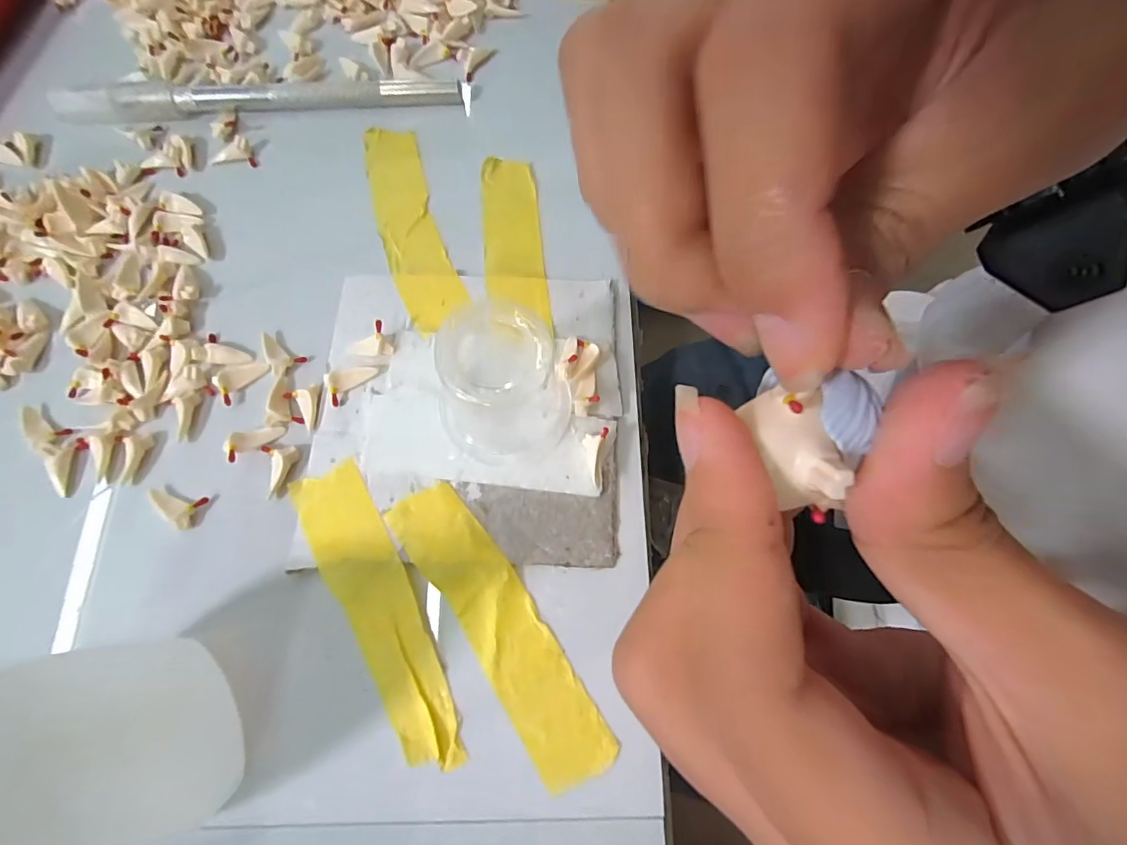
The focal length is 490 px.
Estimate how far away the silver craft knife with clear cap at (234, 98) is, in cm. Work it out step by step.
Endpoints: (50, 104), (469, 101)
True size: about 15.7 cm
Size in the image = sqrt((469 - 50)^2 + (104 - 101)^2) = 419 px
Depth = focal length * true size / size in the image = 490 * 15.7 / 419 = 18.4 cm
